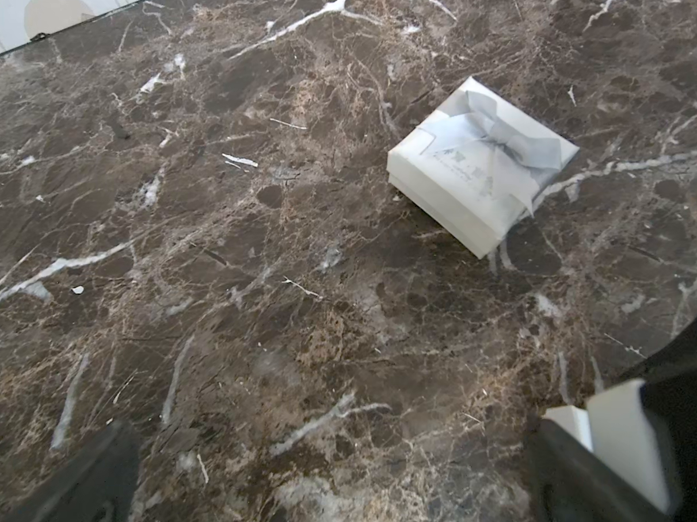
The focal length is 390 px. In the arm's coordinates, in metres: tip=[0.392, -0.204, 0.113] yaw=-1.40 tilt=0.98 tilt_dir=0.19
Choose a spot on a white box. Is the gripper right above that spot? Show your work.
White box: pixel (479, 136)
Where the gripper would land: (336, 447)
Gap right in the image: about 0.081 m
Gap up in the image: about 0.139 m
Image right, in the arm's axes = (cos(yaw), sin(yaw)) = (cos(-1.40), sin(-1.40)) = (0.170, -0.985)
Image up, in the arm's axes = (-sin(yaw), cos(yaw)) = (0.985, 0.170)
Move = gap right * image right + gap up * image up = 0.081 * (0.170, -0.985) + 0.139 * (0.985, 0.170) = (0.151, -0.056) m
Target = tip + move = (0.392, -0.204) + (0.151, -0.056) = (0.543, -0.260) m
Length of the move = sqrt(0.151^2 + (-0.056)^2) = 0.161 m
Lined up (within 0.02 m)? 0.161 >= 0.02, so no
